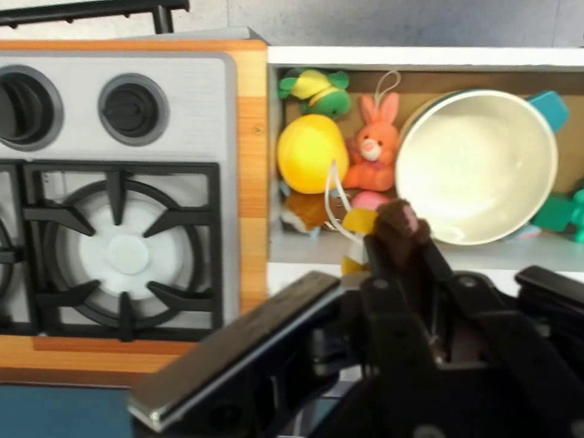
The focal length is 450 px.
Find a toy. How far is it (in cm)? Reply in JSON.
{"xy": [375, 148], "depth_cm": 38.8}
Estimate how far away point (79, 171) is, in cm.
31.6
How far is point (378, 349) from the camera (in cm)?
9.1
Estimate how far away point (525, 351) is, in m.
0.089
